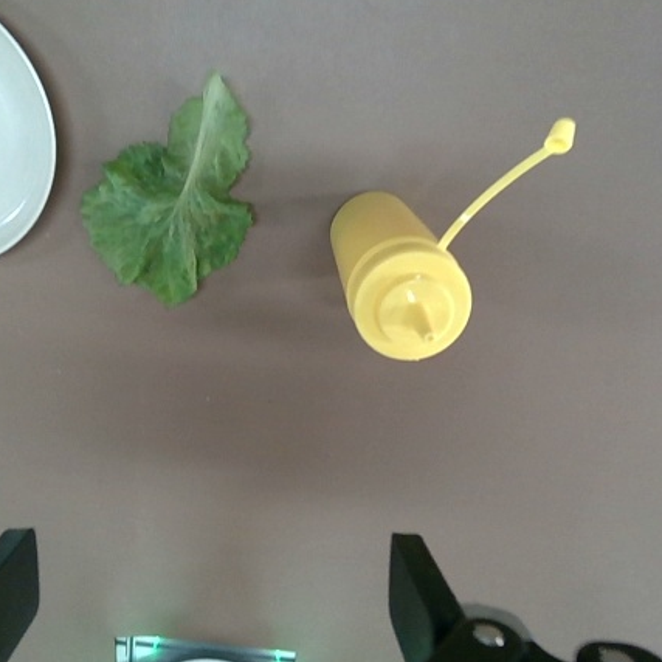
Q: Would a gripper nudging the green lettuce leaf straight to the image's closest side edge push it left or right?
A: left
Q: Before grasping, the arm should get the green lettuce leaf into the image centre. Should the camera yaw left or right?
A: left
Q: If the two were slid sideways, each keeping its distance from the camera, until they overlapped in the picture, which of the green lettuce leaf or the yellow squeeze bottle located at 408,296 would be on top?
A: the yellow squeeze bottle
